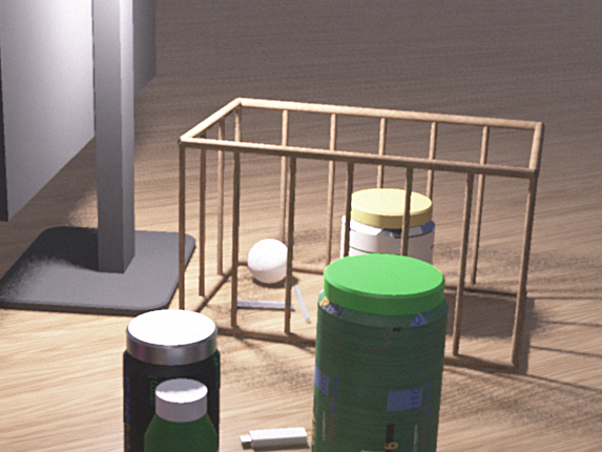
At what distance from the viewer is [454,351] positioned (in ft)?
3.074

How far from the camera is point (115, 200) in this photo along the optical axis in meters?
1.064

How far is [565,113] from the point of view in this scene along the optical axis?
6.292 feet

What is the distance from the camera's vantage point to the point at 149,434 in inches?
25.93

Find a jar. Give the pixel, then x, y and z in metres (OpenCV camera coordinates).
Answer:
(378, 369), at (0.050, 0.092, 0.720)

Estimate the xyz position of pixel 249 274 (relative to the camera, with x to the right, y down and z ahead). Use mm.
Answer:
(-52, 49, 1126)

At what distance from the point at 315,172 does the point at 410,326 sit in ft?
2.629

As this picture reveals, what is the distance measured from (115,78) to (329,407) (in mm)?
426

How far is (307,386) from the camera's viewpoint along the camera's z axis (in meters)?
0.893

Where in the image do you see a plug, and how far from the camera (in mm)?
(275, 437), 797 mm

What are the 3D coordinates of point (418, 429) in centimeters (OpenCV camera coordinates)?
(7.7, 13.4, 74.2)

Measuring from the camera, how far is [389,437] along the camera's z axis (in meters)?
0.735

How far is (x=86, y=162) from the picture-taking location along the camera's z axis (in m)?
1.513

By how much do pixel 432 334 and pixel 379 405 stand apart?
0.187 ft

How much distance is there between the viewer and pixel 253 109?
1.864 meters

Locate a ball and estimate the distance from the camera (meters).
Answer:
(268, 261), 1.081 meters
